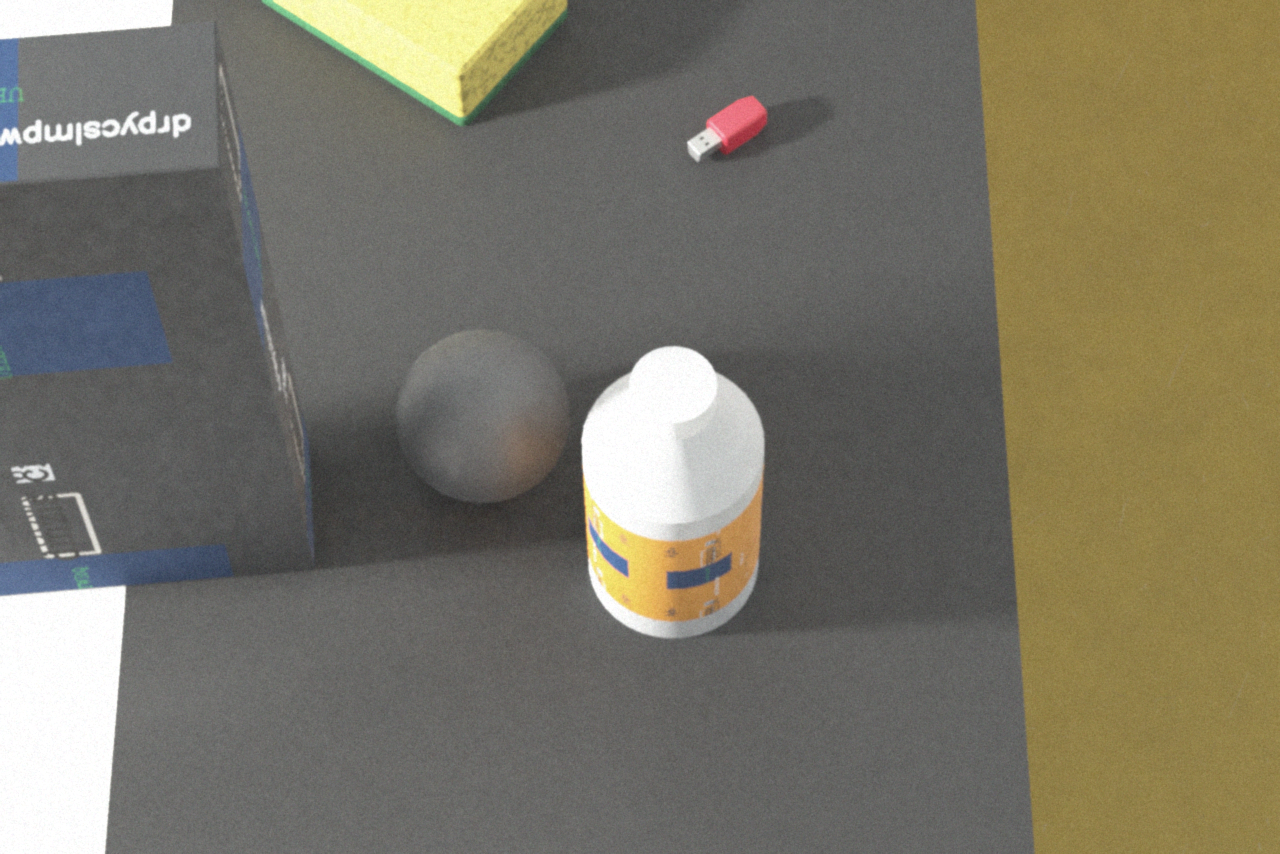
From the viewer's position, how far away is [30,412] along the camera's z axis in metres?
1.087

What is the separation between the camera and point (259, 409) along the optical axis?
1099mm

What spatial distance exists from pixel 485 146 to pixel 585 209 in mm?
52

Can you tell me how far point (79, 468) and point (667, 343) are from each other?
0.256 metres

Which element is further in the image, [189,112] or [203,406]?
[203,406]

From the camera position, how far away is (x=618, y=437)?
1.111 metres

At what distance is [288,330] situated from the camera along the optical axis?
1265mm

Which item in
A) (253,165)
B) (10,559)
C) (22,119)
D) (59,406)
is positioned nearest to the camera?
(22,119)

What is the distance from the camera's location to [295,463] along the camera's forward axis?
1161mm

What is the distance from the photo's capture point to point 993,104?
7.428ft

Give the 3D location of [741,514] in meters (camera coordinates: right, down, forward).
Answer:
(0.036, 0.031, 1.131)

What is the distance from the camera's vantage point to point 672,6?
133.9cm

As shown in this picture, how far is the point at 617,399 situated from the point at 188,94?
0.709 feet

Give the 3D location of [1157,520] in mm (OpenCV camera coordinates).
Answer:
(346, 63, 2103)

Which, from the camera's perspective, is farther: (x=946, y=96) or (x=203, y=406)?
(x=946, y=96)

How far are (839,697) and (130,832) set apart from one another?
26.9 cm

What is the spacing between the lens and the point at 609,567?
1168 millimetres
